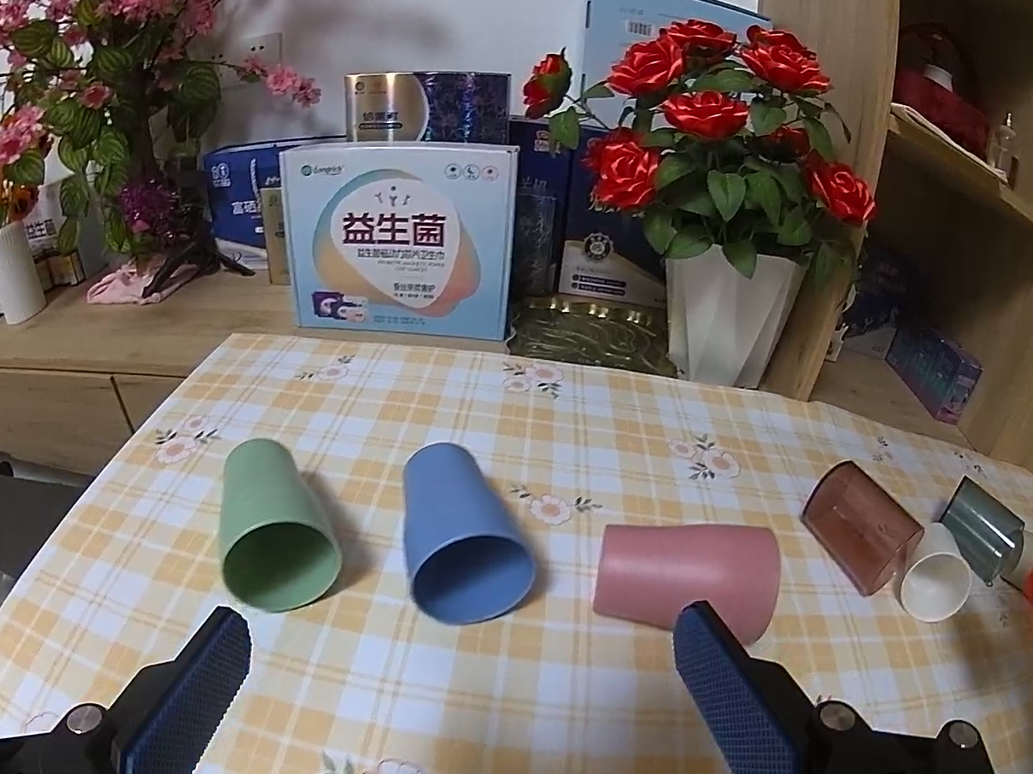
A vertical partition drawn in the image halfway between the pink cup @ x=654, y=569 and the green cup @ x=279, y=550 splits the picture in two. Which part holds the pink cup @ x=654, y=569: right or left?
right

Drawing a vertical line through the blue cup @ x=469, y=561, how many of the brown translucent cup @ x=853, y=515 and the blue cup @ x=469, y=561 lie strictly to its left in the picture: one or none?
none

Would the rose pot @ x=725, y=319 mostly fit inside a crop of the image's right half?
yes

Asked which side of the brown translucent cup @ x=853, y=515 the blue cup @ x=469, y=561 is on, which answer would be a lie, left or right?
right

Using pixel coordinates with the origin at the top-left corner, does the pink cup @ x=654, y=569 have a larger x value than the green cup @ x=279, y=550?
yes

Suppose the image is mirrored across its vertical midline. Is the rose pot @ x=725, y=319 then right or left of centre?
left

